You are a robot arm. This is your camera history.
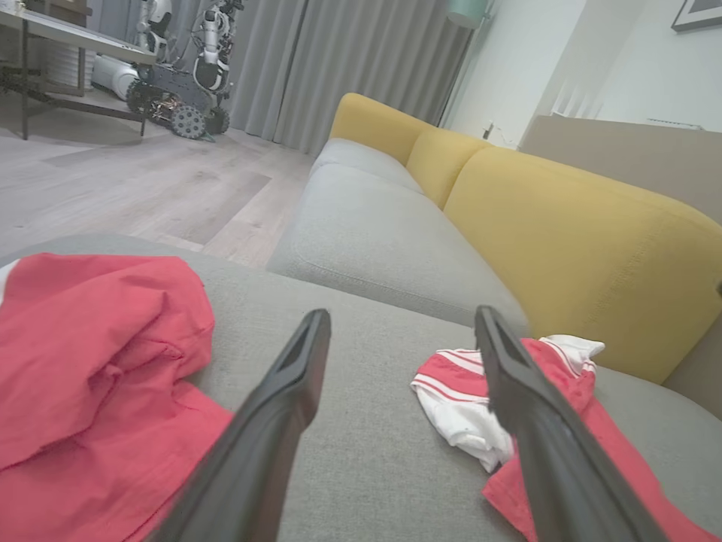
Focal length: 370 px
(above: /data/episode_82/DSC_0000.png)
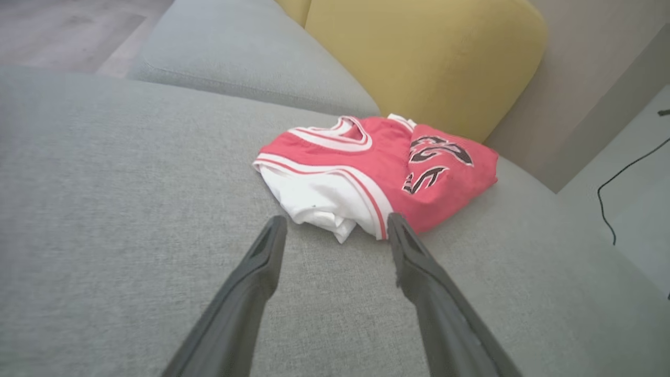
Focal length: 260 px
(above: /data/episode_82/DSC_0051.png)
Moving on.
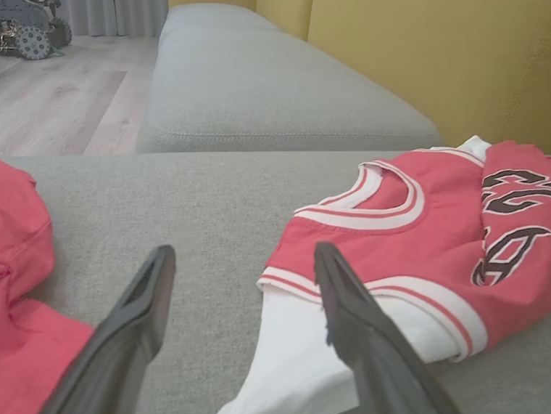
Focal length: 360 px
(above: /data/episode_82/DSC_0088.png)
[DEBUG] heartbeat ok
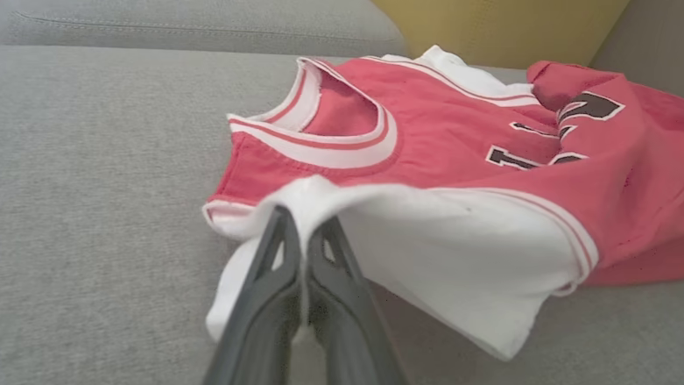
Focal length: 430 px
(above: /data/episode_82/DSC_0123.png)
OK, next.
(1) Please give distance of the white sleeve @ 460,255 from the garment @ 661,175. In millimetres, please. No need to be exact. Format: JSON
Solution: {"value_mm": 181}
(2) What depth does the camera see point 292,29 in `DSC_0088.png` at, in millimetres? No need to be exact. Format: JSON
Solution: {"value_mm": 1660}
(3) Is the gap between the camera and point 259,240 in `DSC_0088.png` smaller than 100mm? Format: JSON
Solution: {"value": false}
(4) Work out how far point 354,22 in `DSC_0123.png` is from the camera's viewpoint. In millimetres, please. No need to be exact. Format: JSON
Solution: {"value_mm": 610}
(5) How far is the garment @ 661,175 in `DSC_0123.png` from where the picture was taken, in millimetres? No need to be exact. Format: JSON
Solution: {"value_mm": 247}
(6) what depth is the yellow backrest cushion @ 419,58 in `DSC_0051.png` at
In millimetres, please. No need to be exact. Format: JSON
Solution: {"value_mm": 617}
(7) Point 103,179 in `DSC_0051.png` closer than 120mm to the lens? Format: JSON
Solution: {"value": false}
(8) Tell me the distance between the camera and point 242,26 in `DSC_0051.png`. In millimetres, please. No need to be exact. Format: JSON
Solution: {"value_mm": 713}
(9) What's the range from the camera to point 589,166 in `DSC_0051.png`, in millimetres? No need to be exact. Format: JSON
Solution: {"value_mm": 741}
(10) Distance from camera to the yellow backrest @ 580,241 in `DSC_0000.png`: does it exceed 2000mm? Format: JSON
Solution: {"value": false}
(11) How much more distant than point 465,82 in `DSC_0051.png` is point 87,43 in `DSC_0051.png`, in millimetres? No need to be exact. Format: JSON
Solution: {"value_mm": 518}
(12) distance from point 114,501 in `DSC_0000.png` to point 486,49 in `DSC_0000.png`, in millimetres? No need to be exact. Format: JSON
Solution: {"value_mm": 3345}
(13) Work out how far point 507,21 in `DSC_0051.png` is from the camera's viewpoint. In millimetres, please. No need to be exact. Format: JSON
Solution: {"value_mm": 527}
